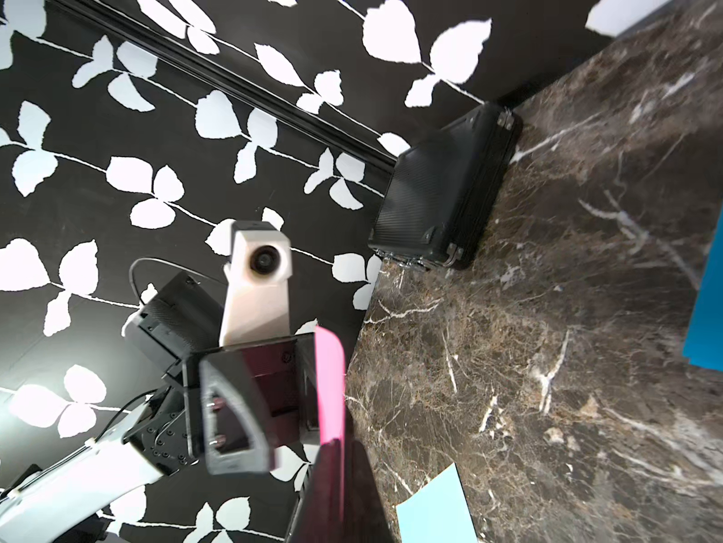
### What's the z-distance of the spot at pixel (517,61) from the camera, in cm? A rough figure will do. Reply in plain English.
The spot at pixel (517,61) appears at a camera distance of 44 cm.

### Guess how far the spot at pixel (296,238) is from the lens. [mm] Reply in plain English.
In this image, the depth of the spot at pixel (296,238) is roughly 730 mm.

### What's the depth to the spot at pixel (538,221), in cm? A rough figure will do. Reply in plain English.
The spot at pixel (538,221) sits 36 cm from the camera.

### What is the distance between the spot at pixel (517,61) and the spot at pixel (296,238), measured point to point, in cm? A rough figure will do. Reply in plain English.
Straight-line distance, the spot at pixel (517,61) to the spot at pixel (296,238): 51 cm.

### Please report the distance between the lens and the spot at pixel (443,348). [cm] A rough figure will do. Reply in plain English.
From where the picture was taken, the spot at pixel (443,348) is about 43 cm away.

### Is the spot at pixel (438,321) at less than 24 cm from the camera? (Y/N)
N

